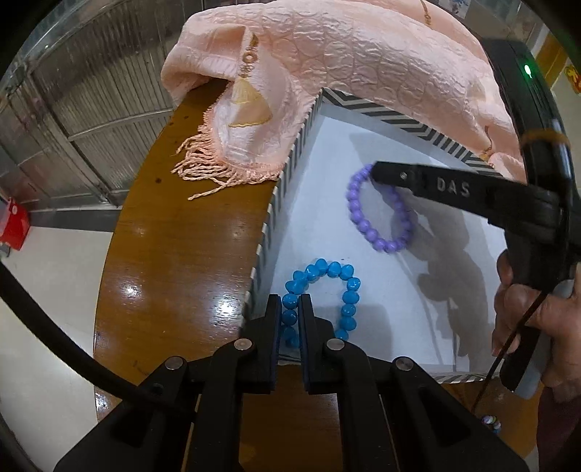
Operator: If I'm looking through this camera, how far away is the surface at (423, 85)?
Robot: Looks like 15.8 cm.
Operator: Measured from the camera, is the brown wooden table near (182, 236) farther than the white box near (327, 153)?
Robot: No.
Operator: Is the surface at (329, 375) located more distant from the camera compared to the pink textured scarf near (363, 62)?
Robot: No.
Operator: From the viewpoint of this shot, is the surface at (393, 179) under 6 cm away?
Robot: No.
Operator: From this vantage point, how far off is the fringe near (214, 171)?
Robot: Estimated at 17.8 cm.
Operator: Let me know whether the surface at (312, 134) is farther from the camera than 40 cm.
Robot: No.
